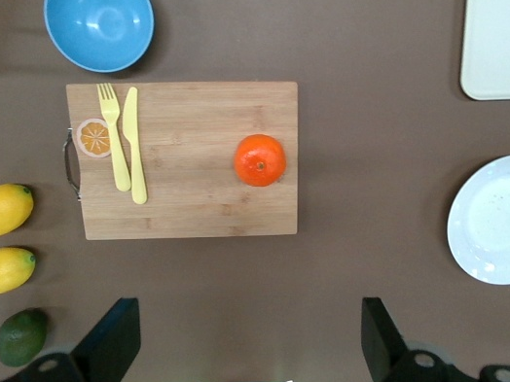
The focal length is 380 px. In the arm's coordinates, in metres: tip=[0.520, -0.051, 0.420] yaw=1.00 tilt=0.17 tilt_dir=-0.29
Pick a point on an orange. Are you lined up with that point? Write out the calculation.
Orange: pixel (260, 155)
Where the gripper would land: (255, 143)
Offset right in the image ≈ 0.007 m
Offset up in the image ≈ -0.015 m
Image right, in the arm's axes = (cos(yaw), sin(yaw)) = (cos(1.00), sin(1.00)) = (0.540, 0.841)
Image up, in the arm's axes = (-sin(yaw), cos(yaw)) = (-0.841, 0.540)
Move = offset right × image right + offset up × image up = 0.007 × (0.540, 0.841) + (-0.015) × (-0.841, 0.540) = (0.016, -0.002) m
Goal = tip + move = (0.520, -0.051) + (0.016, -0.002) = (0.536, -0.053) m
Length of the move = √(0.016² + (-0.002)²) = 0.016 m
Lined up (within 0.02 m)? 0.016 < 0.02, so yes
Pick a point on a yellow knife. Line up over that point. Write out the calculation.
Yellow knife: pixel (130, 108)
Where the gripper would land: (255, 143)
Offset right in the image ≈ -0.175 m
Offset up in the image ≈ 0.048 m
Image right, in the arm's axes = (cos(yaw), sin(yaw)) = (cos(1.00), sin(1.00)) = (0.540, 0.841)
Image up, in the arm's axes = (-sin(yaw), cos(yaw)) = (-0.841, 0.540)
Move = offset right × image right + offset up × image up = -0.175 × (0.540, 0.841) + 0.048 × (-0.841, 0.540) = (-0.135, -0.121) m
Goal = tip + move = (0.520, -0.051) + (-0.135, -0.121) = (0.385, -0.172) m
Length of the move = √((-0.135)² + (-0.121)²) = 0.181 m
Lined up before the move (within 0.02 m)? 0.181 ≥ 0.02, so no
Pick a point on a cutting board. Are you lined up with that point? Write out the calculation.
Cutting board: pixel (193, 122)
Where the gripper would land: (255, 143)
Offset right in the image ≈ -0.089 m
Offset up in the image ≈ 0.024 m
Image right, in the arm's axes = (cos(yaw), sin(yaw)) = (cos(1.00), sin(1.00)) = (0.540, 0.841)
Image up, in the arm's axes = (-sin(yaw), cos(yaw)) = (-0.841, 0.540)
Move = offset right × image right + offset up × image up = -0.089 × (0.540, 0.841) + 0.024 × (-0.841, 0.540) = (-0.068, -0.062) m
Goal = tip + move = (0.520, -0.051) + (-0.068, -0.062) = (0.452, -0.113) m
Length of the move = √((-0.068)² + (-0.062)²) = 0.092 m
Lined up (within 0.02 m)? 0.092 ≥ 0.02, so no
